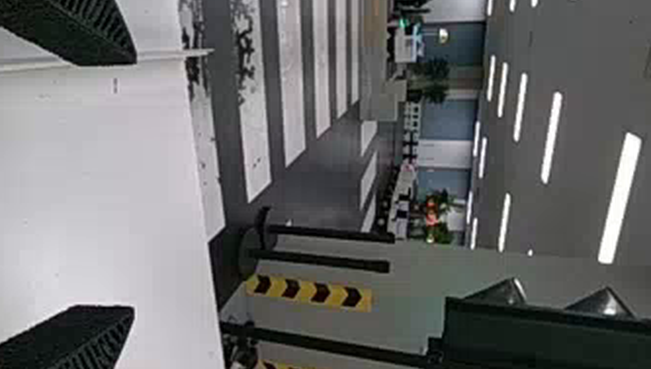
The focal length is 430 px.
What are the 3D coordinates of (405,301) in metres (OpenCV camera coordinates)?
(0.453, 0.674, 2.466)

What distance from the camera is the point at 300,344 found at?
1.736 meters

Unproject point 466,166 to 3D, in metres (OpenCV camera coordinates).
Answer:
(4.448, -0.559, 13.877)

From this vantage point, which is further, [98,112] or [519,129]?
[519,129]

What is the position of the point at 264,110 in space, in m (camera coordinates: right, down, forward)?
(-0.407, -0.494, 2.800)

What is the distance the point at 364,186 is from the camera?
748.0cm

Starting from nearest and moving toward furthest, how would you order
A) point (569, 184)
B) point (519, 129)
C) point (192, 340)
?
point (192, 340) < point (569, 184) < point (519, 129)

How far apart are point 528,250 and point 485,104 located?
6.637 metres

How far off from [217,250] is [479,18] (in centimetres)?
1274.9

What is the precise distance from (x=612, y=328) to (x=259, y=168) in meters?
1.981

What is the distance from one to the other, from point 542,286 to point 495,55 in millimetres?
9923

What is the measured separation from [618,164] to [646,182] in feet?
1.758

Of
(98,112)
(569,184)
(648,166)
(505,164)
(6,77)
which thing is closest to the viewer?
(6,77)

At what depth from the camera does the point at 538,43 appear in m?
7.074

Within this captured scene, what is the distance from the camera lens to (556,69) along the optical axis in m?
6.015

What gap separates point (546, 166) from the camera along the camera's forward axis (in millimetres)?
6061

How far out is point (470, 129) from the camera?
13659 millimetres

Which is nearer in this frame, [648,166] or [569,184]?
[648,166]

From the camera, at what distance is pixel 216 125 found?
2.178m

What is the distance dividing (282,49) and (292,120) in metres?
0.573

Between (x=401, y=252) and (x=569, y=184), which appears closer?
(x=401, y=252)

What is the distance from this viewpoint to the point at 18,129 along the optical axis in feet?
1.077

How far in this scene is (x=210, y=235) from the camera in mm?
2190
